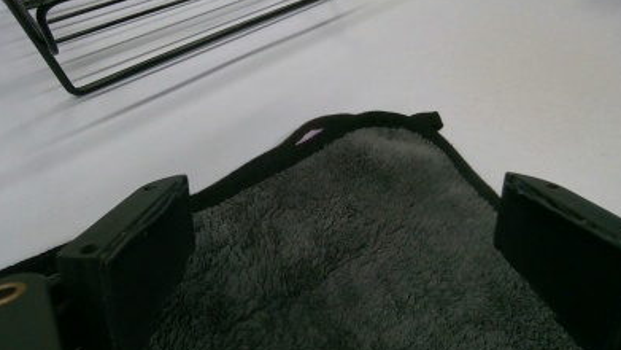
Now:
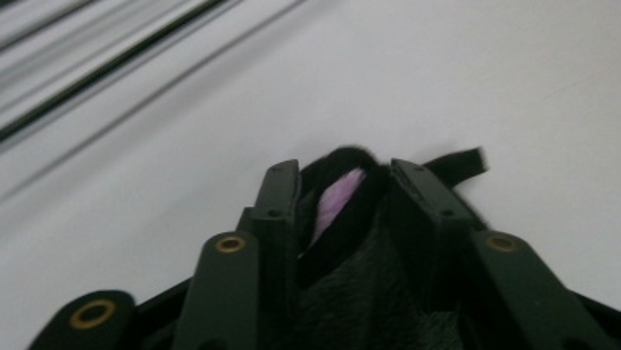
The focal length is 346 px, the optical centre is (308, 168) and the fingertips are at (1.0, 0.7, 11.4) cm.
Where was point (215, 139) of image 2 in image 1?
[249, 101]
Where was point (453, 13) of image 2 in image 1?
[422, 42]
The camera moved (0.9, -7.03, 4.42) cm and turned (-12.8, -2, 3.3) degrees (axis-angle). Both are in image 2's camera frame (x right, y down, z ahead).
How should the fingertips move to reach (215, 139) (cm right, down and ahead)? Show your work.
Same point in image 1: (249, 101)
Lens distortion: small
Corrected for the turn = (249, 101) rotated by (12.8, 2, -3.3) degrees = (251, 20)
Disparity in y = 20 − 139 = -119 px
Pixels from centre = 20 − 168 = -148 px
Depth = (focal length × move down − pixels from centre × move ahead) ÷ disparity = (346 × (-7.03) − (-148) × 4.42) ÷ (-119) = (-2432.38 − (-654.16)) ÷ (-119) = -1778.22 ÷ (-119) = 14.9 cm
Right of the camera = (x − centre x) × depth ÷ focal length = (215 − 308) × 14.9 ÷ 346 = -4.0 cm
Down from the camera = (y − centre y) × depth ÷ focal length = (139 − 168) × 14.9 ÷ 346 = -1.2 cm
Offset = (right, down, depth) − fingertips = (-4.0, -1.2, 14.9) − (1.0, 0.7, 11.4) = (-5.0, -1.9, 3.5) cm
Would the fingertips close on that exact spot? no
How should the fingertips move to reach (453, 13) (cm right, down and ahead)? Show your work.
Same point in image 1: (422, 42)
Lens distortion: small
Corrected for the turn = (422, 42) rotated by (12.8, 2, -3.3) degrees = (439, -66)
Disparity in y = -66 − 13 = -79 px
Pixels from centre = -66 − 168 = -234 px
Depth = (focal length × move down − pixels from centre × move ahead) ÷ disparity = (346 × (-7.03) − (-234) × 4.42) ÷ (-79) = (-2432.38 − (-1034.28)) ÷ (-79) = -1398.1 ÷ (-79) = 17.7 cm
Right of the camera = (x − centre x) × depth ÷ focal length = (453 − 308) × 17.7 ÷ 346 = 7.4 cm
Down from the camera = (y − centre y) × depth ÷ focal length = (13 − 168) × 17.7 ÷ 346 = -7.9 cm
Offset = (right, down, depth) − fingertips = (7.4, -7.9, 17.7) − (1.0, 0.7, 11.4) = (6.4, -8.6, 6.3) cm
Would the fingertips close on that exact spot? no
